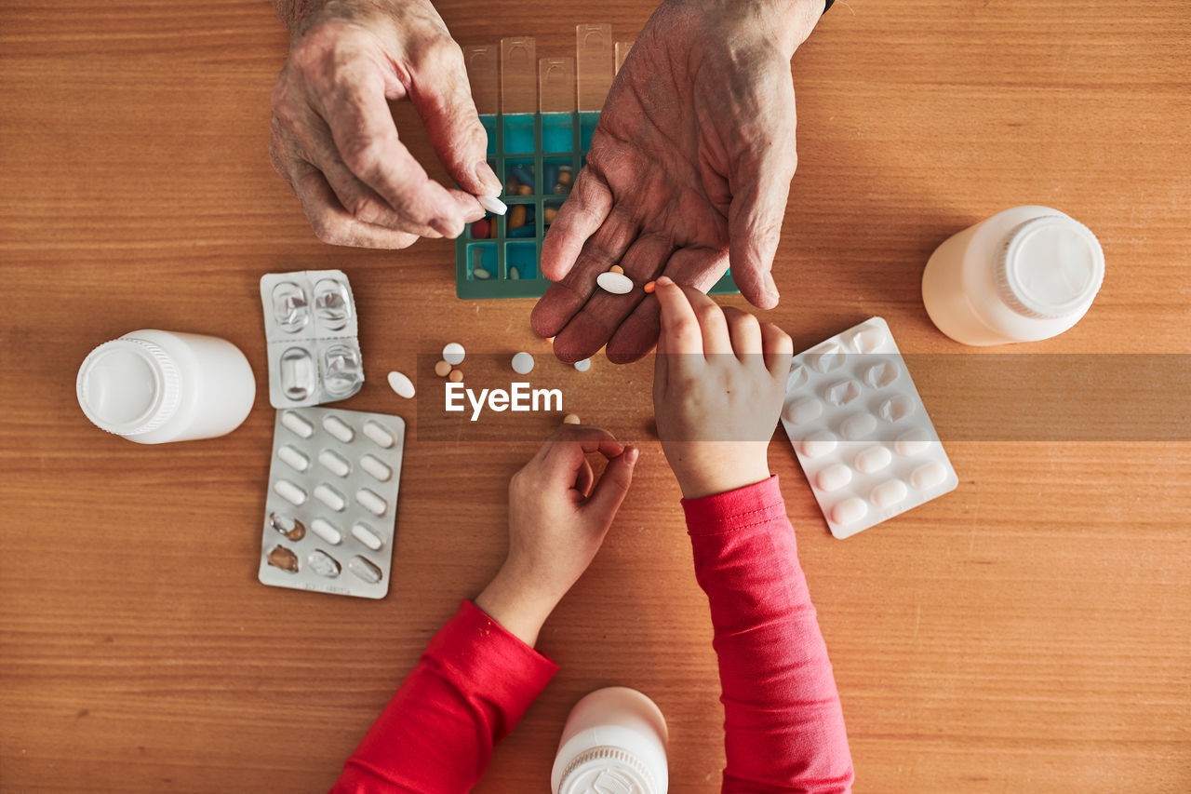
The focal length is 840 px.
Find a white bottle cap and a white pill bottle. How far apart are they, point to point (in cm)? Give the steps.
White bottle cap: pixel (1050, 267), depth ~ 35.9 cm
White pill bottle: pixel (1012, 278), depth ~ 35.9 cm
Offset in the image plane ~ 1.7 cm
Depth offset = 35.9 - 35.9 = 0.0 cm
Total distance = sqrt(offset in the image plane**2 + depth offset**2) = sqrt(1.7**2 + 0.0**2) = 1.7 cm
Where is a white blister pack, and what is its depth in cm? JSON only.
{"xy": [863, 429], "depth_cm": 40.9}
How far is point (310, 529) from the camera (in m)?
0.42
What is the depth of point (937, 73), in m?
0.42
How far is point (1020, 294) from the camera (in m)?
0.36
